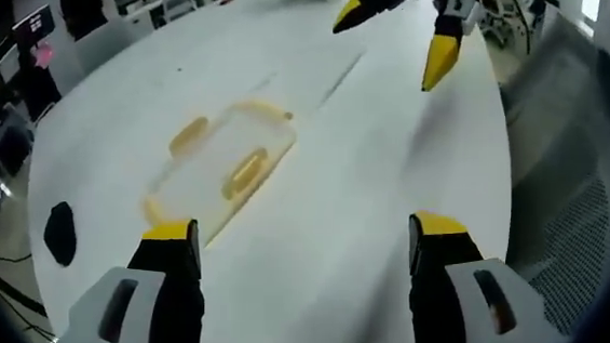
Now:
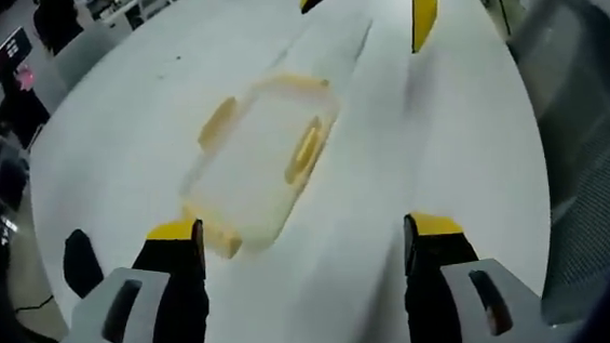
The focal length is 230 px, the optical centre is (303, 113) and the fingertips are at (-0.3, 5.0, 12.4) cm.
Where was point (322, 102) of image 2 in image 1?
[282, 132]
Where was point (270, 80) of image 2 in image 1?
[246, 104]
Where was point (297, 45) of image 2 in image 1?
[281, 74]
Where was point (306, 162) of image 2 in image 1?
[246, 183]
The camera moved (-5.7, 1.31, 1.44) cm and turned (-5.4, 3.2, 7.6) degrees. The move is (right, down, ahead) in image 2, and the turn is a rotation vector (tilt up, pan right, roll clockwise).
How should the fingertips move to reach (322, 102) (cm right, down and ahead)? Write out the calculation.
Same point in image 1: (282, 132)
Lens distortion: small
Without the rotation = (282, 132) rotated by (5.4, -3.2, -7.6) degrees = (270, 114)
Parallax in x = 270 - 322 = -52 px
Pixels from centre = 270 - 303 = -33 px
Depth = (focal length * move right - pixels from centre * move ahead) / parallax = (230 * (-5.7) - (-33) * 1.44) / (-52) = (-1311 - (-47.52)) / (-52) = -1263.48 / (-52) = 24.3 cm
Right of the camera = (x - centre x) * depth / focal length = (322 - 303) * 24.3 / 230 = 2.0 cm
Down from the camera = (y - centre y) * depth / focal length = (102 - 113) * 24.3 / 230 = -1.2 cm
Offset = (right, down, depth) - fingertips = (2.0, -1.2, 24.3) - (-0.3, 5.0, 12.4) = (2.3, -6.2, 11.9) cm
If I closed now, would that point be between the fingertips? no
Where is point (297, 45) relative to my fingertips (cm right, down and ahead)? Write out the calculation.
Same point in image 1: (281, 74)
Lens distortion: small
Without the rotation = (281, 74) rotated by (5.4, -3.2, -7.6) degrees = (261, 55)
Parallax in x = 261 - 297 = -36 px
Pixels from centre = 261 - 303 = -42 px
Depth = (focal length * move right - pixels from centre * move ahead) / parallax = (230 * (-5.7) - (-42) * 1.44) / (-36) = (-1311 - (-60.48)) / (-36) = -1250.52 / (-36) = 34.7 cm
Right of the camera: about -1.0 cm
Down from the camera: about -10.4 cm
Offset = (right, down, depth) - fingertips = (-1.0, -10.4, 34.7) - (-0.3, 5.0, 12.4) = (-0.7, -15.4, 22.3) cm
If I closed now, would that point be between the fingertips? no
